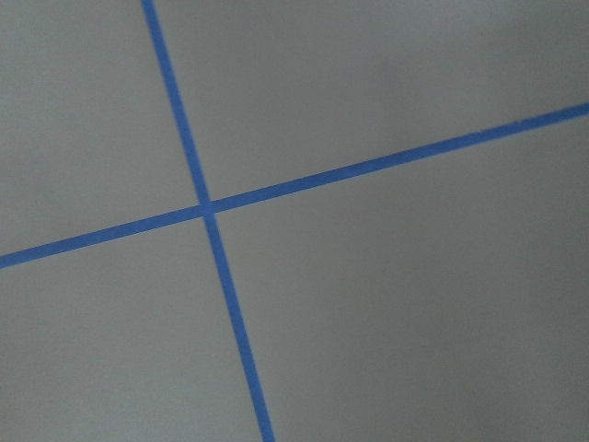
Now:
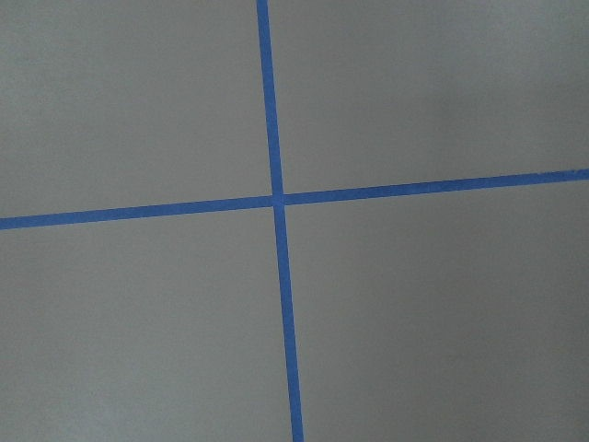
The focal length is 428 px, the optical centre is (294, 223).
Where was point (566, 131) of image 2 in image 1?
[546, 107]
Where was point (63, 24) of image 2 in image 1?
[10, 49]
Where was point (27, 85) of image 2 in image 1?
out of view
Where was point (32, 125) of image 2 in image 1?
out of view
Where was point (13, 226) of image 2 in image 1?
out of view
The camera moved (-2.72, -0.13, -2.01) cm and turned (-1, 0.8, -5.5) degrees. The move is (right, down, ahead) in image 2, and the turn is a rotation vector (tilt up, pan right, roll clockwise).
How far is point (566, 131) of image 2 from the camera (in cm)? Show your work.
Match in image 1: (546, 107)
Lens distortion: small
With the camera's turn undone = (546, 107) rotated by (1, -0.8, 5.5) degrees = (549, 124)
Shift in x = 549 - 566 = -17 px
Pixels from centre = 549 - 294 = 255 px
Depth = (focal length * move right - pixels from centre * move ahead) / shift = (428 * (-2.72) - 255 * (-2.01)) / (-17) = (-1164.16 - (-512.55)) / (-17) = -651.61 / (-17) = 38.3 cm
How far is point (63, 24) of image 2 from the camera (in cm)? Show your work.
Match in image 1: (10, 49)
Lens distortion: small
With the camera's turn undone = (10, 49) rotated by (1, -0.8, 5.5) degrees = (18, 11)
Shift in x = 18 - 63 = -45 px
Pixels from centre = 18 - 294 = -276 px
Depth = (focal length * move right - pixels from centre * move ahead) / shift = (428 * (-2.72) - (-276) * (-2.01)) / (-45) = (-1164.16 - 554.76) / (-45) = -1718.92 / (-45) = 38.2 cm
